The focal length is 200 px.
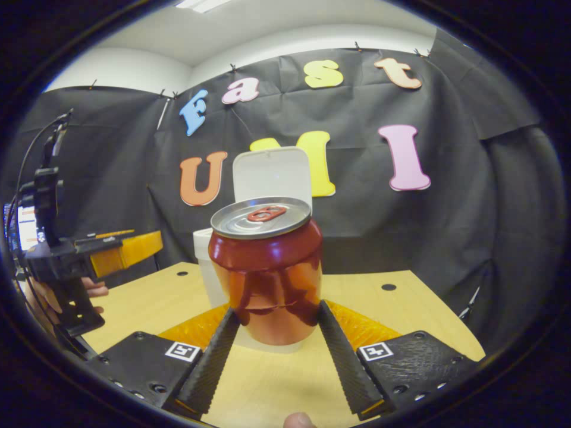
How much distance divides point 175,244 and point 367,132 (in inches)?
45.47

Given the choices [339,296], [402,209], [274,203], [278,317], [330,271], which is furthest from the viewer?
[330,271]

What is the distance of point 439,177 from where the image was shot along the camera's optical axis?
52.8 centimetres

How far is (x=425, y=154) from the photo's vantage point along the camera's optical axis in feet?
1.772

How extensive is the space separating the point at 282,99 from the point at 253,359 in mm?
1097

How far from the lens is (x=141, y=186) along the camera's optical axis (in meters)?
0.943

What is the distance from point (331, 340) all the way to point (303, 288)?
4.8 centimetres

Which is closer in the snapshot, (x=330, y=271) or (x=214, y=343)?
(x=214, y=343)

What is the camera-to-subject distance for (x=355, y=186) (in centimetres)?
66.6

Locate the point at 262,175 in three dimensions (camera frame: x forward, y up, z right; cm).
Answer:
(44.0, 10.5, -5.4)

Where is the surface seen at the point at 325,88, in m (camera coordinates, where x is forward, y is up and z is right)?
(0.697, 0.673, 0.192)

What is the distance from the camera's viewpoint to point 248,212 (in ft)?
0.355

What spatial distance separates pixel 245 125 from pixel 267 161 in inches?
21.80

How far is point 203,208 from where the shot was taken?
881 mm

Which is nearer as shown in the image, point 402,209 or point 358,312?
point 358,312

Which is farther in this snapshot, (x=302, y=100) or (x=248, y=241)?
(x=302, y=100)

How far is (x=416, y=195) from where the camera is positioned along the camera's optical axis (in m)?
0.573

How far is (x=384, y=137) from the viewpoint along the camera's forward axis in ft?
2.002

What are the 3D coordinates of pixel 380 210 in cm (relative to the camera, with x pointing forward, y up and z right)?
(63.2, 1.8, 34.6)

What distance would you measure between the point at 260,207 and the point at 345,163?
0.656 metres

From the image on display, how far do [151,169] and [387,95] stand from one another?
4.610 feet

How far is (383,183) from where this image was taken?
622mm

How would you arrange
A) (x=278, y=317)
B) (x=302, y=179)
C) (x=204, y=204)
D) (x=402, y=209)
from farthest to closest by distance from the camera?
(x=204, y=204), (x=402, y=209), (x=302, y=179), (x=278, y=317)
